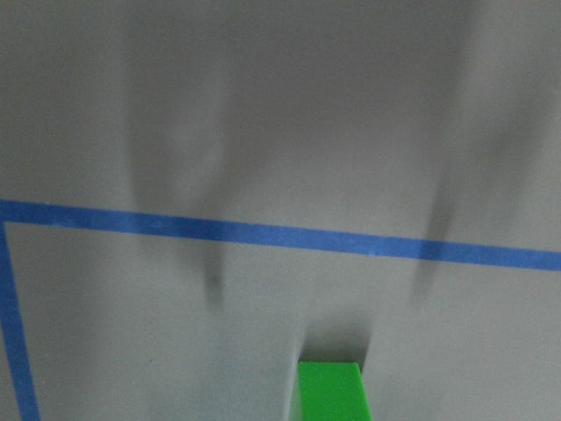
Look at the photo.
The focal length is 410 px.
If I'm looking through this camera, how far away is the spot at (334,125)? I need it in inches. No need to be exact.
About 6 inches.
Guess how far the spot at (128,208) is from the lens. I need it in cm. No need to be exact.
Looks like 17 centimetres.
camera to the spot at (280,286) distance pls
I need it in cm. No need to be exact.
I'd estimate 19 centimetres.
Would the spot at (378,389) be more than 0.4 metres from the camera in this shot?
No
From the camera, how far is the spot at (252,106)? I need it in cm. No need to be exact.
That's 16 centimetres.
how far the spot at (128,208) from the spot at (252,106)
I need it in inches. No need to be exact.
That's roughly 3 inches.
